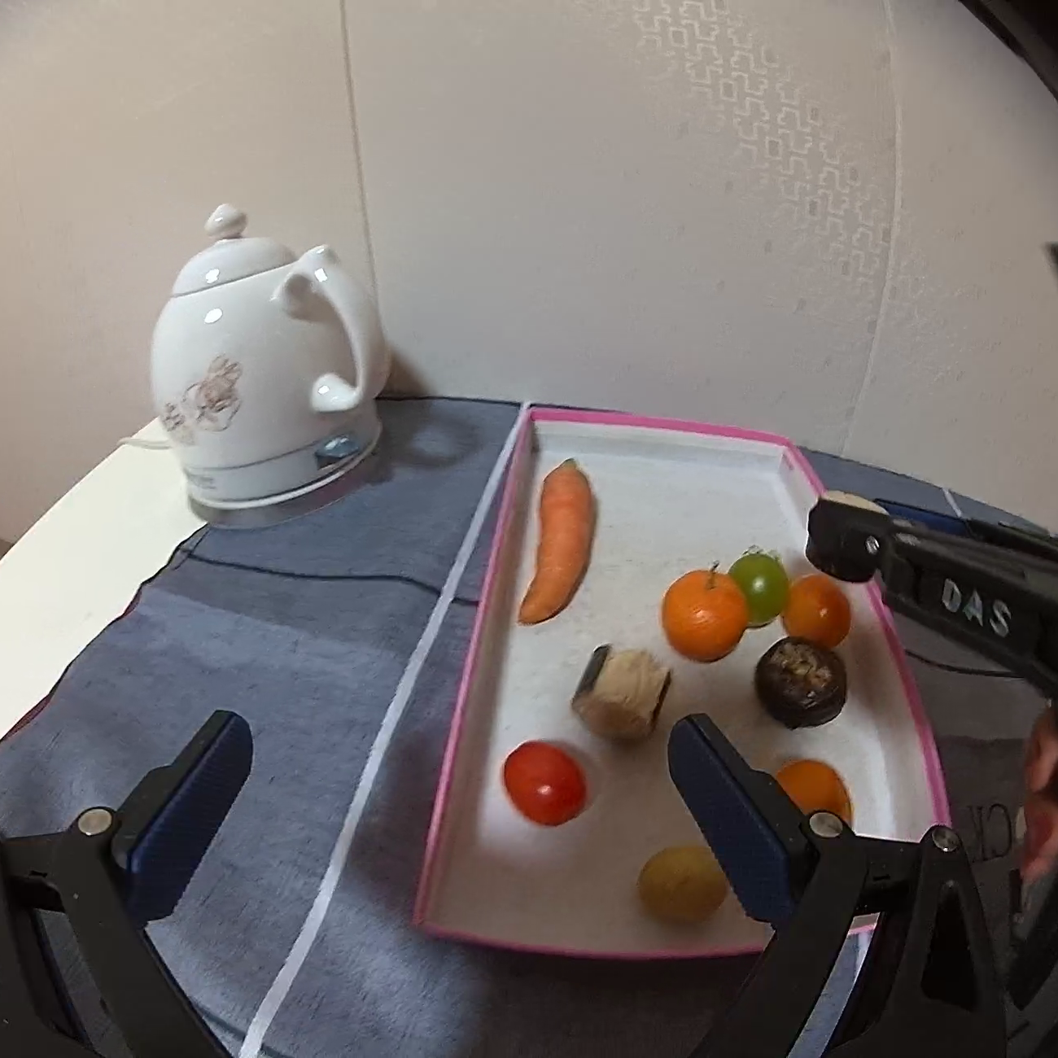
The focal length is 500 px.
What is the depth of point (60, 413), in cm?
56.0
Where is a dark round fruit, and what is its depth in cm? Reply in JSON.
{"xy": [800, 681], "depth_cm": 16.1}
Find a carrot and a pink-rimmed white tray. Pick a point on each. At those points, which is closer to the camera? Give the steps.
Carrot: pixel (566, 494), depth ~ 25.1 cm
Pink-rimmed white tray: pixel (683, 494), depth ~ 28.9 cm
Depths: 25.1 < 28.9
Closer: carrot
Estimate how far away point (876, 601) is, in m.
0.176
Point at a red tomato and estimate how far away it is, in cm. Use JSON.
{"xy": [543, 780], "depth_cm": 14.6}
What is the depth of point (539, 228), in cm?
28.9
